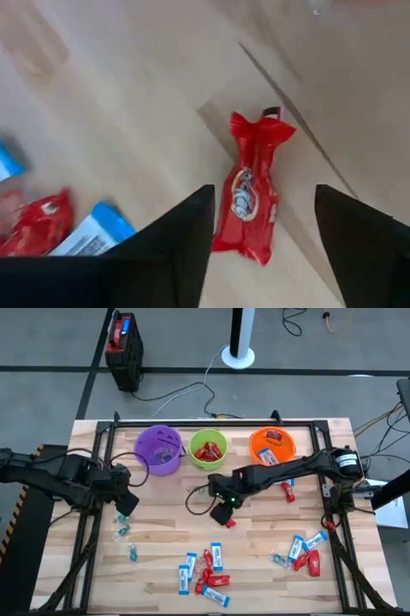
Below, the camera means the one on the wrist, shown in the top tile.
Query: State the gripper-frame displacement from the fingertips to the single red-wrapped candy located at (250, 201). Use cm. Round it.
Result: left 1, down 2 and forward 3
